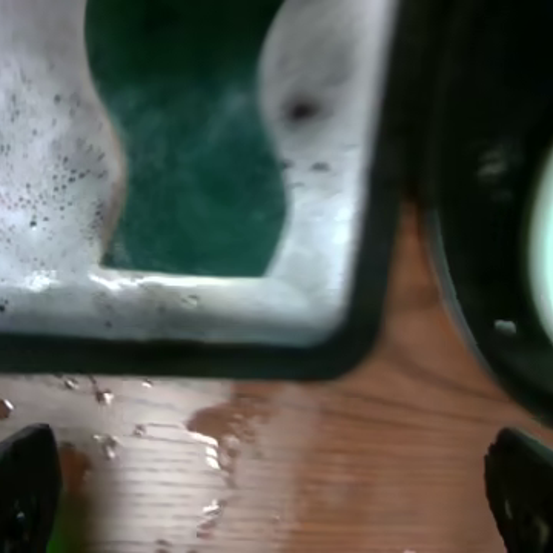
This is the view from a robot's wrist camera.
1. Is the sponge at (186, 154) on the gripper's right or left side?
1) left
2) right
1)
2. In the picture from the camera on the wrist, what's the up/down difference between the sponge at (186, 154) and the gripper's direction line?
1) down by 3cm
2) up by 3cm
2)
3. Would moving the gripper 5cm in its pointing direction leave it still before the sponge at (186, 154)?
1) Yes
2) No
1)
